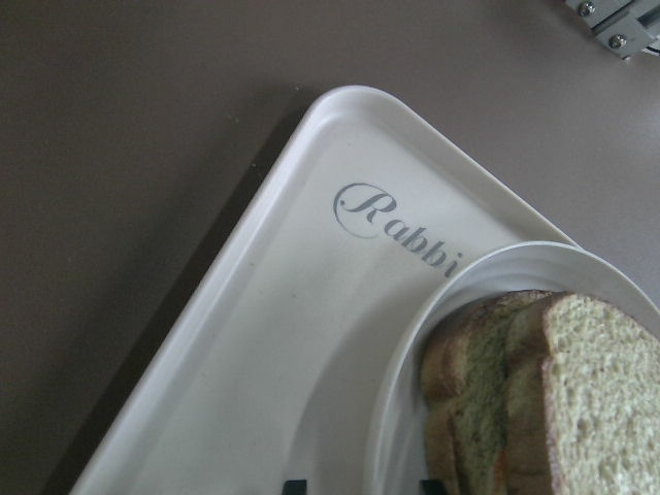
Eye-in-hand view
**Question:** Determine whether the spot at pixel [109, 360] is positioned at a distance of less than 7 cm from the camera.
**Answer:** no

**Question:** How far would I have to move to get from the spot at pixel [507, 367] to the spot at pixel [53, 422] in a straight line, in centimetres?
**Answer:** 15.5 cm

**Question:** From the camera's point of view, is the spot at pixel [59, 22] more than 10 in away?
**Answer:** no

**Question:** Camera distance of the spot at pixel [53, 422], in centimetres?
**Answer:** 13.9 cm

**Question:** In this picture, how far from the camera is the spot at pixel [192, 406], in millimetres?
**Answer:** 155 mm

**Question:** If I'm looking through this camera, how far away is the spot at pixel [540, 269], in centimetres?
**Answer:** 22.2 cm

